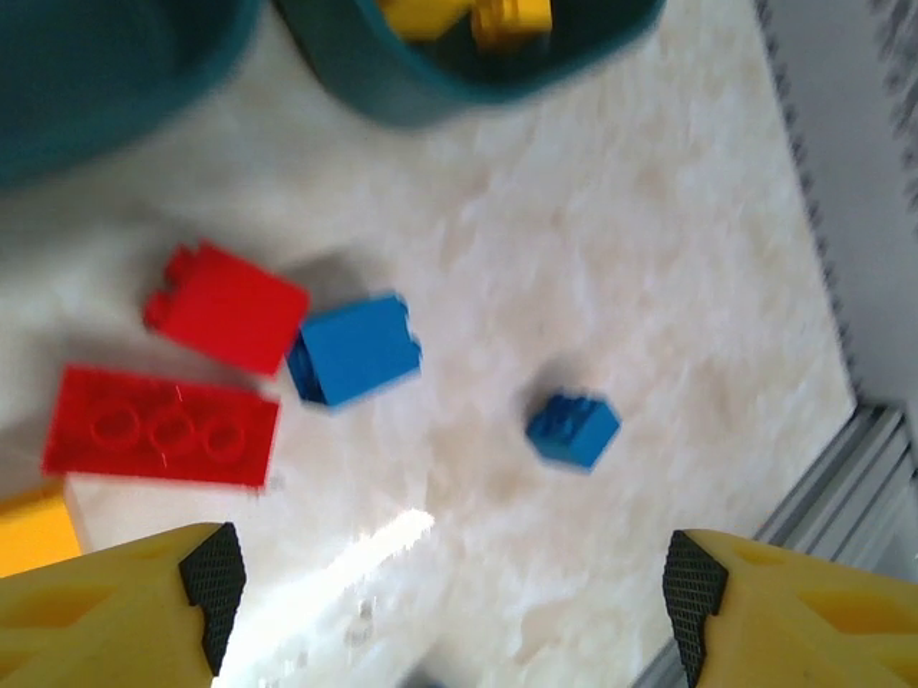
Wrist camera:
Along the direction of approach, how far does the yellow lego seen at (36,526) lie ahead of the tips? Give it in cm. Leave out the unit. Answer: 4.3
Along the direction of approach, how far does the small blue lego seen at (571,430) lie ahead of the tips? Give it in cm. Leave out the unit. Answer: 14.6
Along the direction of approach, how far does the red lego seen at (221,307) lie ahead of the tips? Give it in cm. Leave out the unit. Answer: 9.3
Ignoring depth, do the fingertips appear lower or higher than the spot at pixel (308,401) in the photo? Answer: Lower
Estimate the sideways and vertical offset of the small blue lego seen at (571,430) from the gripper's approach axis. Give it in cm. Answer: right by 5.4; down by 7.4
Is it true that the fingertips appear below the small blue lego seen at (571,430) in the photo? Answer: Yes
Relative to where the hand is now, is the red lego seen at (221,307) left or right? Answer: left
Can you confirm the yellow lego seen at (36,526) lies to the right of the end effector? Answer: No
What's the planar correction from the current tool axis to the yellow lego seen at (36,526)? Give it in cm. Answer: left by 11.1; down by 3.6
